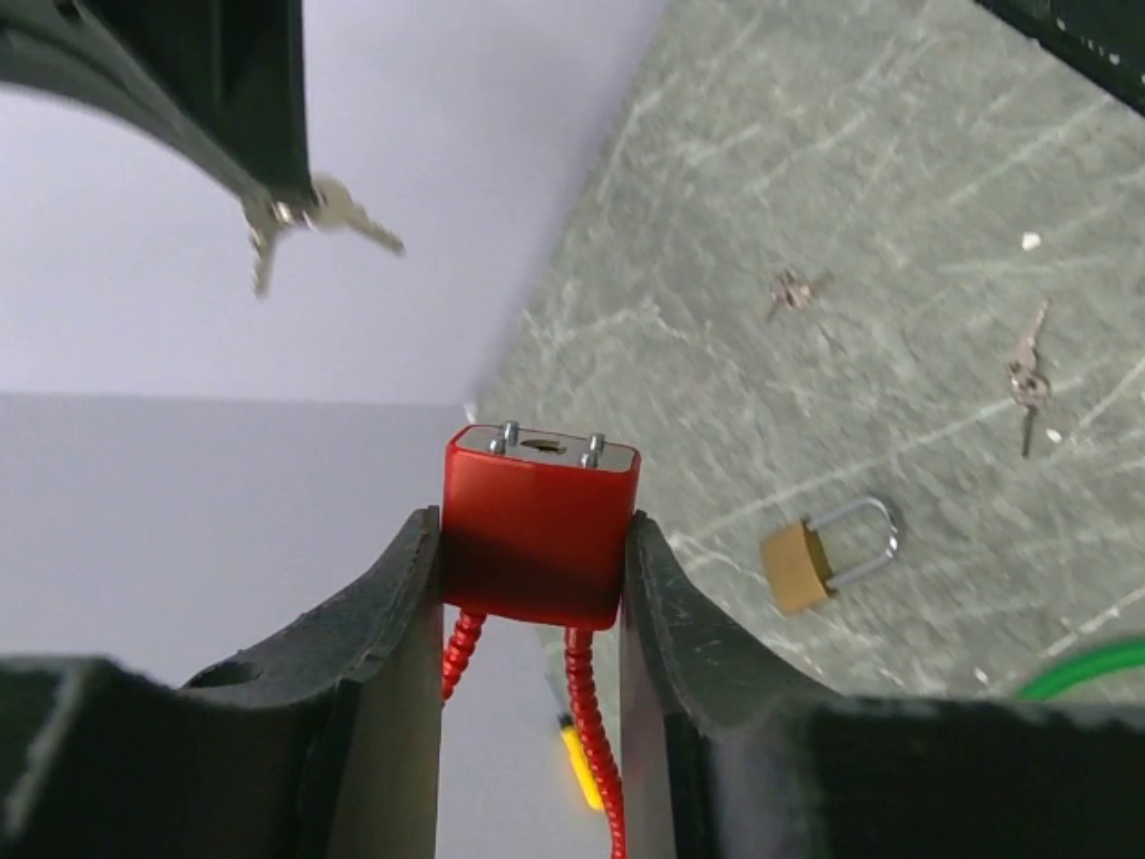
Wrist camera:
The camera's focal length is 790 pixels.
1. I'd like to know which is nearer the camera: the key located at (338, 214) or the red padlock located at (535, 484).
red padlock
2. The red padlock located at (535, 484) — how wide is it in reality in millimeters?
32
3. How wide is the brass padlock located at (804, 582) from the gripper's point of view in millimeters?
48
